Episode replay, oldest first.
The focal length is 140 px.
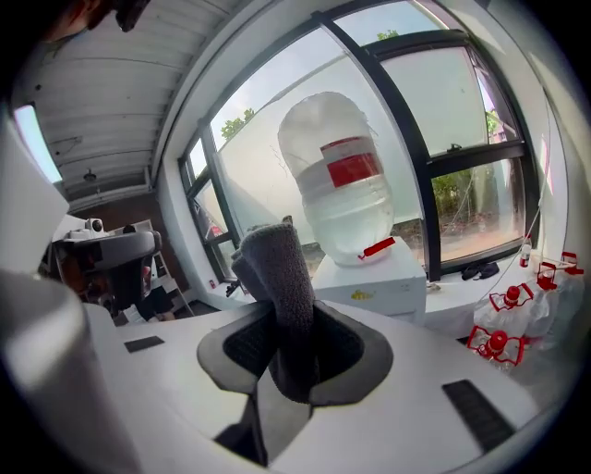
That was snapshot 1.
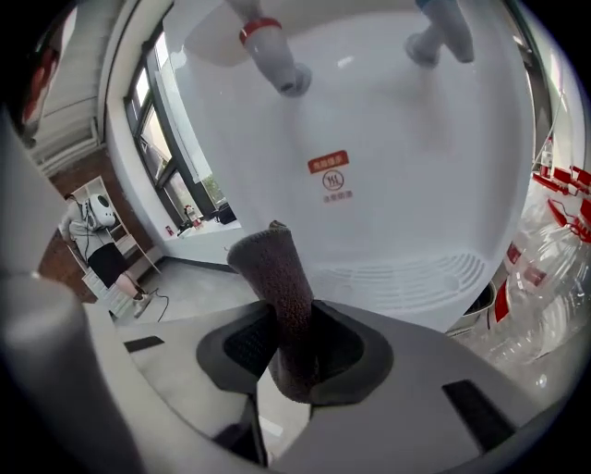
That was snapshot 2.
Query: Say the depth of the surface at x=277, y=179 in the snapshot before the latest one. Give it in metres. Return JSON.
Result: {"estimate_m": 1.103}
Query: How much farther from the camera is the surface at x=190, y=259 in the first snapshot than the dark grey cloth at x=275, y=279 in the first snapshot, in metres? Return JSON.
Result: {"estimate_m": 1.770}
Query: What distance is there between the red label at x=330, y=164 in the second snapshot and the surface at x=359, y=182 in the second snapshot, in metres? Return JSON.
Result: {"estimate_m": 0.030}
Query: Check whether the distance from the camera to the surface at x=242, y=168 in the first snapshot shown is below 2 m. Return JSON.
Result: {"estimate": true}
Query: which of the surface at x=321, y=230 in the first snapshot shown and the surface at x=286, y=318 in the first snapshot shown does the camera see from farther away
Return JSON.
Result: {"estimate": "surface at x=321, y=230 in the first snapshot shown"}
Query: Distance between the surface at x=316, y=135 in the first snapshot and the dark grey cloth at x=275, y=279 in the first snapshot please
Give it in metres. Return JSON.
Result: {"estimate_m": 0.330}
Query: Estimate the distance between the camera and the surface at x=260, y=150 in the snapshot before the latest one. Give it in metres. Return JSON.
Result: {"estimate_m": 1.094}
